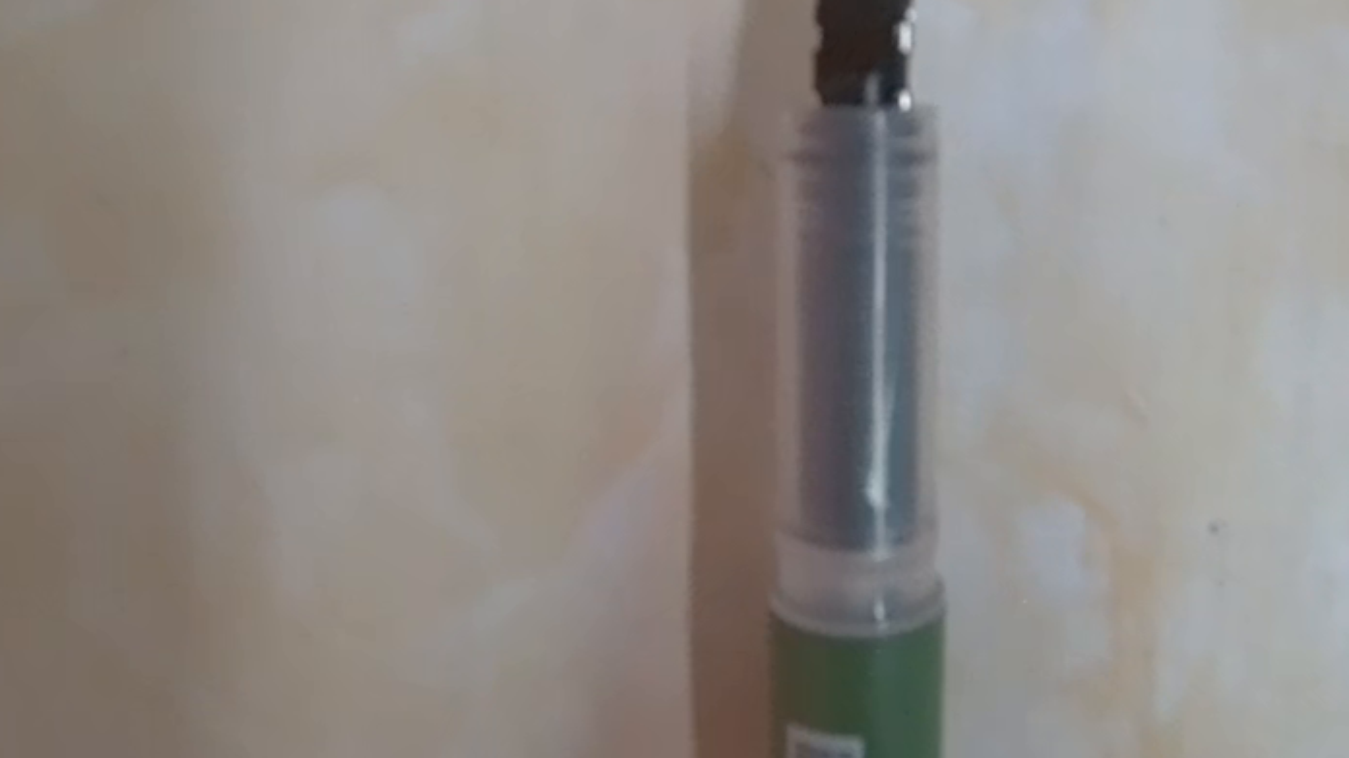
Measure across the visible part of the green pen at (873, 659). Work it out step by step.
Physical size ≈ 1.1 cm
Edges: (774, 659), (941, 659)
Size in pixels = 941 − 774 = 167 px
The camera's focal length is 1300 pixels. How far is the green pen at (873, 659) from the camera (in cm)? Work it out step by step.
Distance from the camera = focal length × physical size / size in pixels = 1300 × 1.1 / 167 = 8.6 cm
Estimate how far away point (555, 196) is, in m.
0.09
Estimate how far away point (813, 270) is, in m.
0.08
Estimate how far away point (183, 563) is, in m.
0.10
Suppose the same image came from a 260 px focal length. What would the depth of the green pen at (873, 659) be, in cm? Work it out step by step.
Distance from the camera = focal length × physical size / size in pixels = 260 × 1.1 / 167 = 1.7 cm
